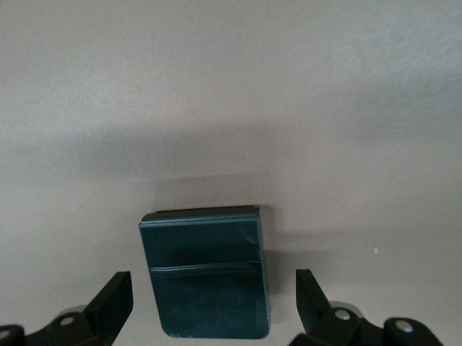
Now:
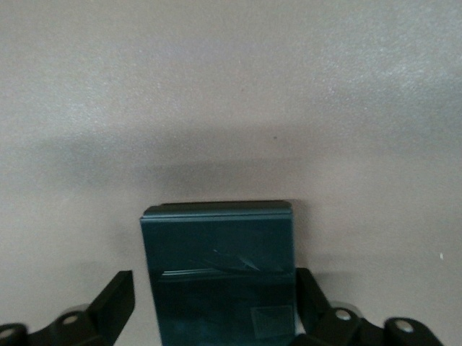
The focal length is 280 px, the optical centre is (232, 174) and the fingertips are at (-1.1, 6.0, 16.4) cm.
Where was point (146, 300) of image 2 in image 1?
[146, 289]
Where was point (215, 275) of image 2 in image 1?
[201, 271]
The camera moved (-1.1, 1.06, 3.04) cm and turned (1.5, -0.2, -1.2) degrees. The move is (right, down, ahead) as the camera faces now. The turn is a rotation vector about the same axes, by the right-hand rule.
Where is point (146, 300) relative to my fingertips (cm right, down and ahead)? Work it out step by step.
Same point in image 1: (146, 289)
Lens distortion: small
Without the rotation = (146, 289) rotated by (-1.5, 0.2, 1.2) degrees = (144, 296)
Disparity in y = 296 - 300 = -4 px, too small to triangulate
Depth by eye ~ 15.7 cm
Right of the camera = (x - centre x) * depth / focal length = (146 - 232) * 15.7 / 280 = -4.8 cm
Down from the camera = (y - centre y) * depth / focal length = (300 - 174) * 15.7 / 280 = 7.1 cm
From the fingertips = (right, down, depth) - fingertips = (-4.8, 7.1, 15.7) - (-1.1, 6.0, 16.4) = (-3.7, 1.1, -0.7) cm
Between the fingers? maybe
